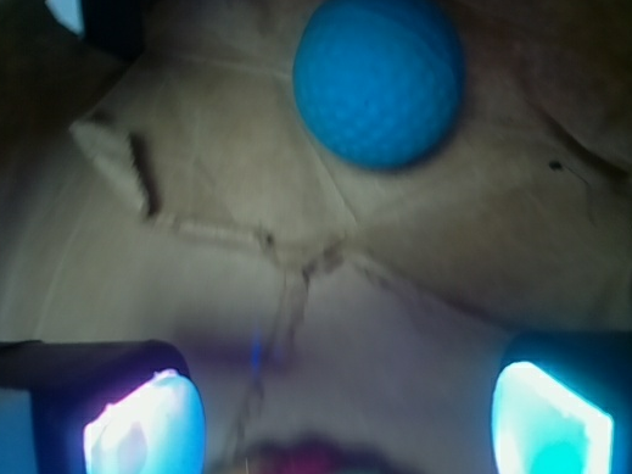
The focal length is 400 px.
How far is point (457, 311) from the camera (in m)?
0.10
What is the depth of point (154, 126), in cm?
10.5
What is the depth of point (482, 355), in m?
0.10
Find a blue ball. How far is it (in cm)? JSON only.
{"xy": [380, 66], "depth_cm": 8.1}
